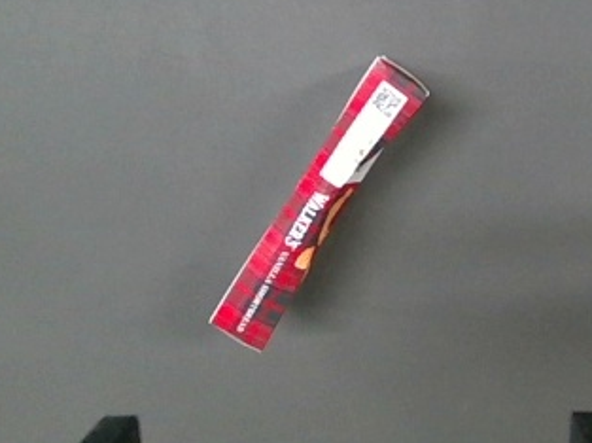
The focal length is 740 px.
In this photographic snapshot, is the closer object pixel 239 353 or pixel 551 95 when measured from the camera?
pixel 551 95

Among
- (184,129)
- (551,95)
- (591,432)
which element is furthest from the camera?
(184,129)

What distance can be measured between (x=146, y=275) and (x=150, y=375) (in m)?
0.084

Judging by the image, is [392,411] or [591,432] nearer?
[591,432]

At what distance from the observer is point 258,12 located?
549mm

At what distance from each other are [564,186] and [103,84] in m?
0.361

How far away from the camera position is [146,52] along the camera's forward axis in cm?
56.7

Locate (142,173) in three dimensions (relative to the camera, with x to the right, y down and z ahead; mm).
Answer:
(-116, -38, 588)

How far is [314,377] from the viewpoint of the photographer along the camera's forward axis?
0.605 meters

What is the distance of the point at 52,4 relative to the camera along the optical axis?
57.0cm

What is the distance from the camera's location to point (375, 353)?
0.594 metres

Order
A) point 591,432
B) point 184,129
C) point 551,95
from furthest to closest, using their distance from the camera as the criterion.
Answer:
1. point 184,129
2. point 551,95
3. point 591,432

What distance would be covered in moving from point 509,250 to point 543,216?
38mm

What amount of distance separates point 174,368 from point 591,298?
1.114 feet

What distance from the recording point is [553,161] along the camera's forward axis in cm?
54.0

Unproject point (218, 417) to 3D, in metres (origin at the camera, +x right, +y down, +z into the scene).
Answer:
(-0.061, 0.159, 0.624)

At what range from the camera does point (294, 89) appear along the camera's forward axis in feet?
1.826

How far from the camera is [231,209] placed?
1.920 feet

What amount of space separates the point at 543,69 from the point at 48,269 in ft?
1.368

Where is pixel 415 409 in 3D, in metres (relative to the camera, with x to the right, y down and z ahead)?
(0.098, 0.154, 0.601)

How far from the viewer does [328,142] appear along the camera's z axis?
0.495 m

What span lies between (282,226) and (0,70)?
0.839 ft
